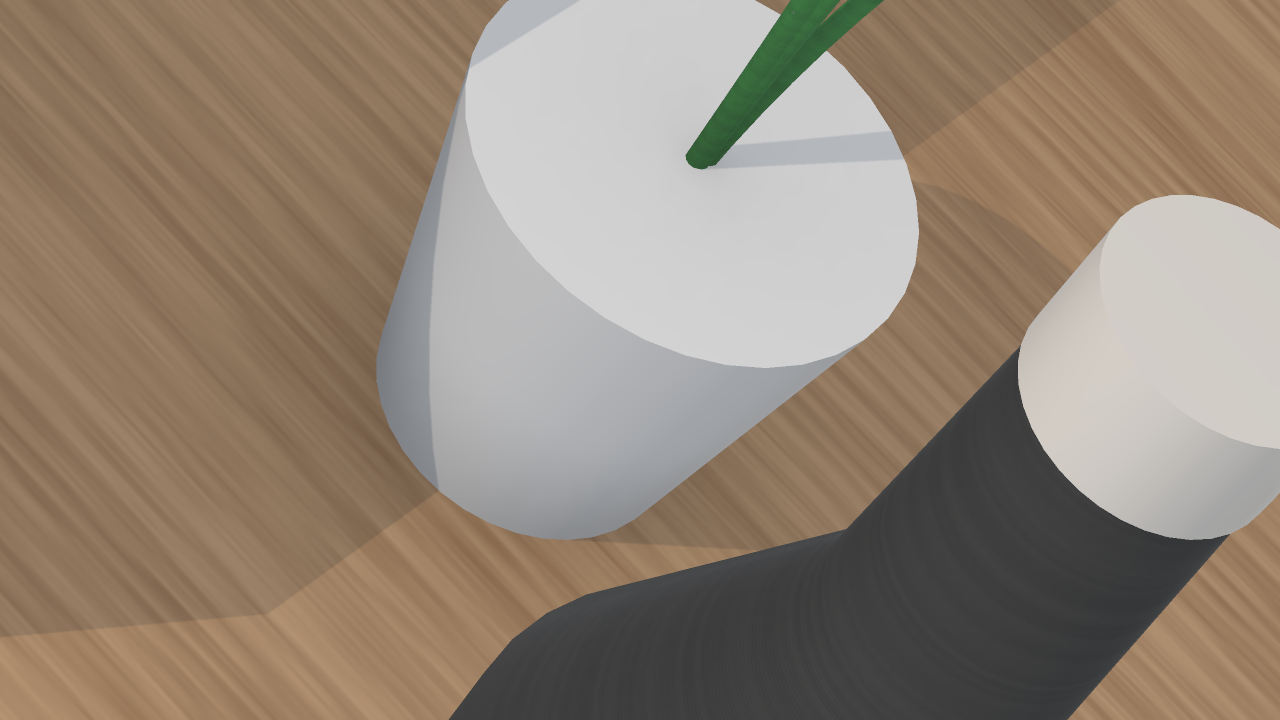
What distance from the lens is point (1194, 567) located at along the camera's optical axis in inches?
16.17

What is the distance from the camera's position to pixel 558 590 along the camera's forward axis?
73.2 cm

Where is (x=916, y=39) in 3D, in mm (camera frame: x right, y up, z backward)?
(58, 68, -853)

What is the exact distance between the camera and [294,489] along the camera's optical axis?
720mm

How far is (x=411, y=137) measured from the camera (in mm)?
779

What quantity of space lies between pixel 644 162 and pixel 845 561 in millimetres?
266

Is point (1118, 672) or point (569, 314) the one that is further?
point (1118, 672)

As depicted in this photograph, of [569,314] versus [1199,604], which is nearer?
[569,314]

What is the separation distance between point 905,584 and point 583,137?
27.7 cm

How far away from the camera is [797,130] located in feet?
2.333

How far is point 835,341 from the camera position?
0.686 m

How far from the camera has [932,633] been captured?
1.379ft

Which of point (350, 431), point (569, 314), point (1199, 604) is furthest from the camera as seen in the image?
point (1199, 604)

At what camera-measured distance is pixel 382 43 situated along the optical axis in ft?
2.591

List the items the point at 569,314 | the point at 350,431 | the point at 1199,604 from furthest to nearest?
1. the point at 1199,604
2. the point at 350,431
3. the point at 569,314

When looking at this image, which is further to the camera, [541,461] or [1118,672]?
[1118,672]

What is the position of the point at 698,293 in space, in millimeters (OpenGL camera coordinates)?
(10, 11, -679)

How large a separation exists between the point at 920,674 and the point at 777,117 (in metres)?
0.297

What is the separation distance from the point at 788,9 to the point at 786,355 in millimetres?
59

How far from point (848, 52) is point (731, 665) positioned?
0.413m

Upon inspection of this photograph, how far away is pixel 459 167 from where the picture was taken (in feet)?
2.246

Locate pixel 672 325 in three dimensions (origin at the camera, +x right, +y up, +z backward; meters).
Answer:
(0.005, 0.006, -0.673)

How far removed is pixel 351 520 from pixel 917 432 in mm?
127
